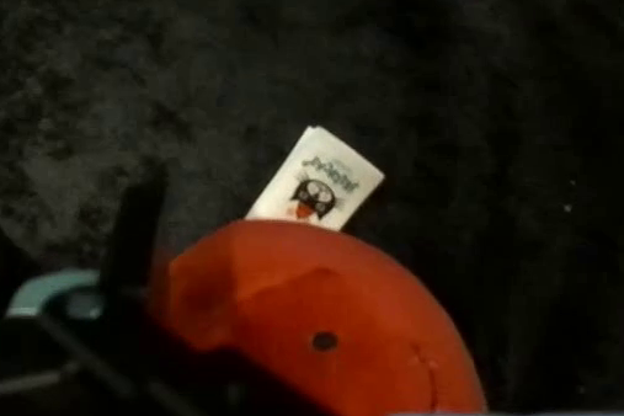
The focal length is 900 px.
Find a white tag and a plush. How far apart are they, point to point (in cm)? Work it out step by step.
White tag: at (319, 182), depth ~ 19.4 cm
Plush: at (329, 300), depth ~ 14.5 cm
Difference across the image ~ 1.4 cm
Depth difference = 19.4 - 14.5 = 4.9 cm
Total distance = sqrt(difference across the image**2 + depth difference**2) = sqrt(1.4**2 + 4.9**2) = 5.1 cm
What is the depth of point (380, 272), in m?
0.151
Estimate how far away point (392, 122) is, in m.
0.204
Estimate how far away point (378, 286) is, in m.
0.148
